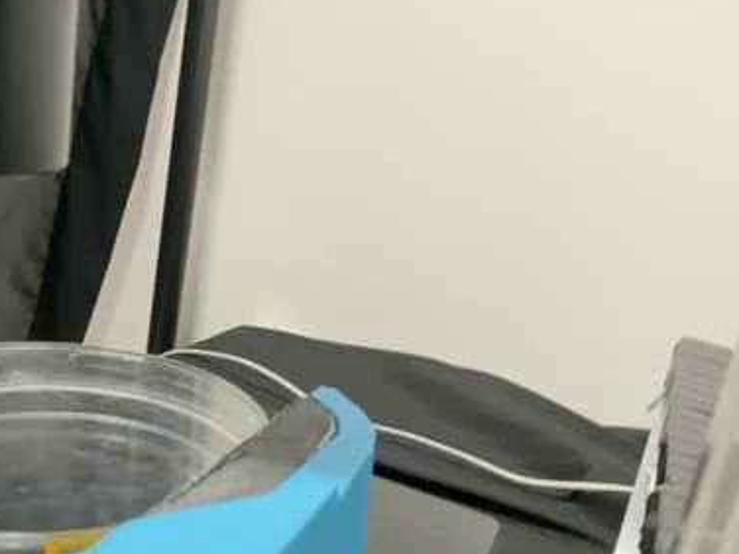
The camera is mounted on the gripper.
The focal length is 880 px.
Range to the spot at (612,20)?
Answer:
Close to 833 mm.
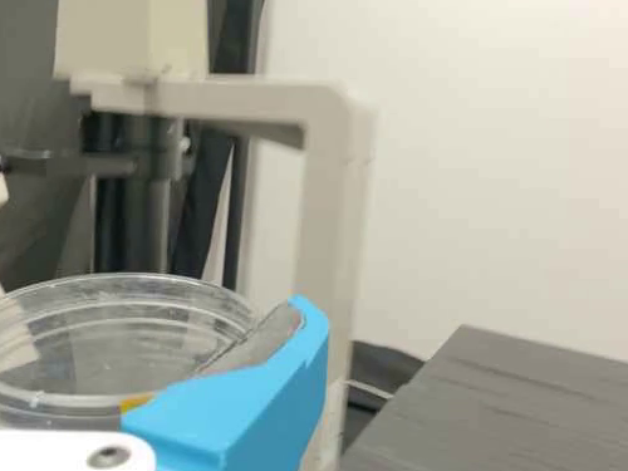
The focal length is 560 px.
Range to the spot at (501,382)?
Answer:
Close to 533 mm.
